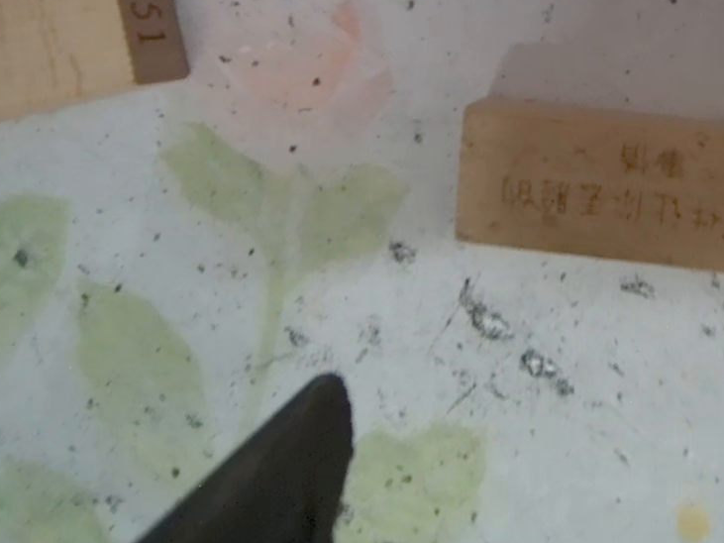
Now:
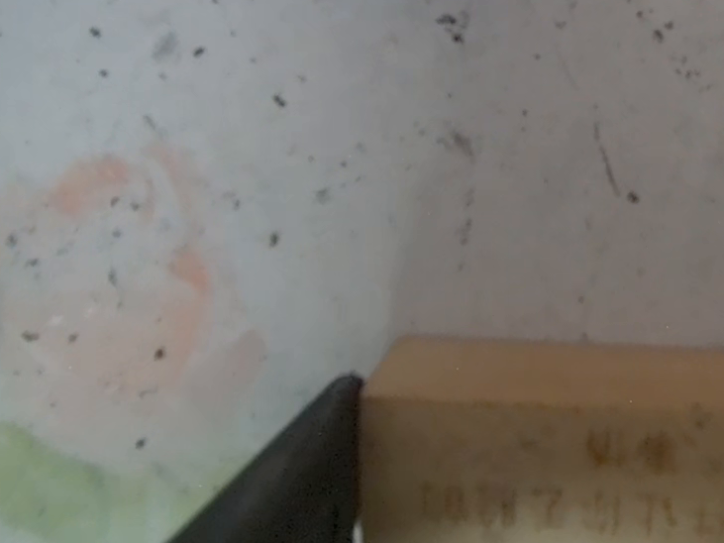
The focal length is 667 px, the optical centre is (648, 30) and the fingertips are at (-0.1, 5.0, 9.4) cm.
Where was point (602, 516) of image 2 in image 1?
[628, 208]
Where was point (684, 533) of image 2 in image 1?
[686, 224]
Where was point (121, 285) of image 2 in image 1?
[296, 27]
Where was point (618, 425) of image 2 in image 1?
[644, 141]
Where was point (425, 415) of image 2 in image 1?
[509, 126]
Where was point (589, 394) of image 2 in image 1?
[627, 121]
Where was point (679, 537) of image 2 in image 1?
[683, 227]
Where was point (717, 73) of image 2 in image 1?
out of view
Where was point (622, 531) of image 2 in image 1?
[642, 220]
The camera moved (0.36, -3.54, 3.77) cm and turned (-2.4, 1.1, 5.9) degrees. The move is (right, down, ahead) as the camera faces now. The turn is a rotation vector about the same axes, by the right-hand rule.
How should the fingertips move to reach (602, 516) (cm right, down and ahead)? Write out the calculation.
In image 1: (628, 208)
Lens distortion: small
With the camera's turn undone = (628, 208) rotated by (2.4, -1.1, -5.9) degrees = (632, 180)
Parallax in y = 180 - 516 = -336 px
Pixels from centre = 180 - 30 = 150 px
Depth = (focal length * move down - pixels from centre * move ahead) / parallax = (667 * (-3.54) - 150 * 3.77) / (-336) = (-2361.18 - 565.5) / (-336) = -2926.68 / (-336) = 8.7 cm
Right of the camera ≈ -0.6 cm
Down from the camera ≈ 5.9 cm
From the fingertips = (right, down, depth) - fingertips = (-0.6, 5.9, 8.7) - (-0.1, 5.0, 9.4) = (-0.5, 0.9, -0.7) cm
If I closed now, would that point be between the fingertips? yes
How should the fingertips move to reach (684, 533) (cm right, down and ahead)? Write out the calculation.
In image 1: (686, 224)
Lens distortion: small
With the camera's turn undone = (686, 224) rotated by (2.4, -1.1, -5.9) degrees = (691, 190)
Parallax in y = 190 - 533 = -343 px
Pixels from centre = 190 - 30 = 160 px
Depth = (focal length * move down - pixels from centre * move ahead) / parallax = (667 * (-3.54) - 160 * 3.77) / (-343) = (-2361.18 - 603.2) / (-343) = -2964.38 / (-343) = 8.6 cm
Right of the camera ≈ 0.5 cm
Down from the camera ≈ 6.1 cm
From the fingertips = (right, down, depth) - fingertips = (0.5, 6.1, 8.6) - (-0.1, 5.0, 9.4) = (0.6, 1.1, -0.8) cm
If I closed now, would that point be between the fingertips? yes
